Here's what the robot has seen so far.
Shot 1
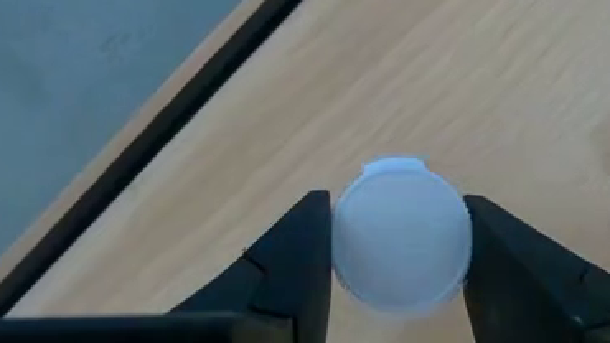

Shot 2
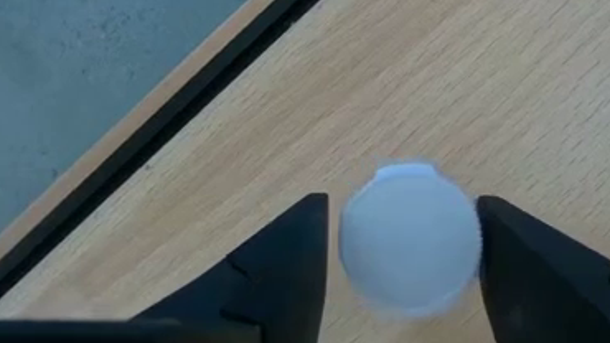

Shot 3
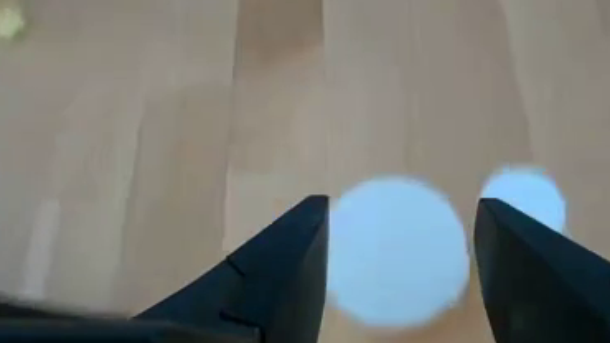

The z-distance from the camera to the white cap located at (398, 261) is six inches.
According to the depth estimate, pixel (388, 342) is eight inches from the camera.
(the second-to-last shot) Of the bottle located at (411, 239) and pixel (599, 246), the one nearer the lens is the bottle located at (411, 239).
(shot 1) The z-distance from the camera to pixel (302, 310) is three inches.
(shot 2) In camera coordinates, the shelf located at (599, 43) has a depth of six inches.
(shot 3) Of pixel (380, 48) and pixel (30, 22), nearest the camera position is pixel (380, 48).
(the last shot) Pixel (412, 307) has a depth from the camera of six inches.
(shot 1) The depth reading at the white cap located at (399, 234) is four inches.
